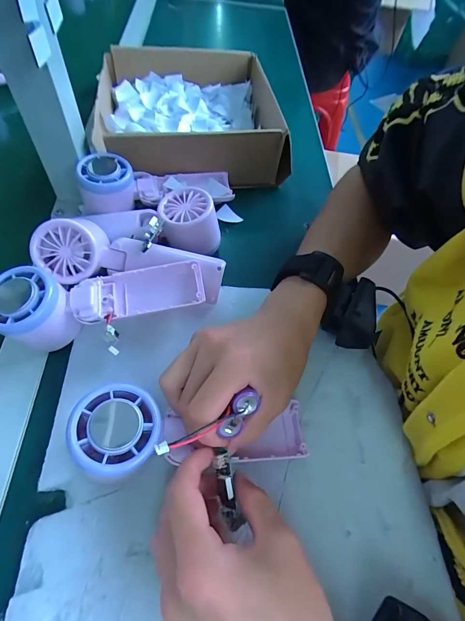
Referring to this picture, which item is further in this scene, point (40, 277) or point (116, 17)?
point (116, 17)

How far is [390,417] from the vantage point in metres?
0.286

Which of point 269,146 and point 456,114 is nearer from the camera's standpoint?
point 456,114

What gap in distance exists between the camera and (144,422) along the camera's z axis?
217 mm

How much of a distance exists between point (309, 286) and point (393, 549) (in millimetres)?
196

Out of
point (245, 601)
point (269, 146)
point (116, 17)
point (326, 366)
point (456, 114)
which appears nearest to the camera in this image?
point (245, 601)

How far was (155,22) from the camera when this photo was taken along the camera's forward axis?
822mm

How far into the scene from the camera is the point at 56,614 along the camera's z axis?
20.1 cm

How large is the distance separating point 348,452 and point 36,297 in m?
0.270

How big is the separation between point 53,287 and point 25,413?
0.102 meters

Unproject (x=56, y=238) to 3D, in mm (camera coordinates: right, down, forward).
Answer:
(-148, -60, 282)

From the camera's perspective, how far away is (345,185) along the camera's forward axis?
35.9 centimetres

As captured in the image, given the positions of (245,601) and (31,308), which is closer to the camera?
(245,601)

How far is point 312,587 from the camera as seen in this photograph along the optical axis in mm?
165

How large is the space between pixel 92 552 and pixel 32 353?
0.160 m

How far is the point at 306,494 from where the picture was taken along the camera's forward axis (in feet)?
0.820

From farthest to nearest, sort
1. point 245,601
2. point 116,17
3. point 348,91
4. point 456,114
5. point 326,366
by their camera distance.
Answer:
point 348,91, point 116,17, point 326,366, point 456,114, point 245,601

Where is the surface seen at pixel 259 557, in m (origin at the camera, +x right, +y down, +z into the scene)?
(0.013, 0.125, 0.170)

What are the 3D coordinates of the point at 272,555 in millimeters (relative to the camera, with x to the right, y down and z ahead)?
(20, 125, 172)

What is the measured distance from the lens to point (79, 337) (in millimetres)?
295

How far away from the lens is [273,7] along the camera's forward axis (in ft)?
2.518

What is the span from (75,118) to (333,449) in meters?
0.397

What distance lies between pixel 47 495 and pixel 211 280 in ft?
0.672
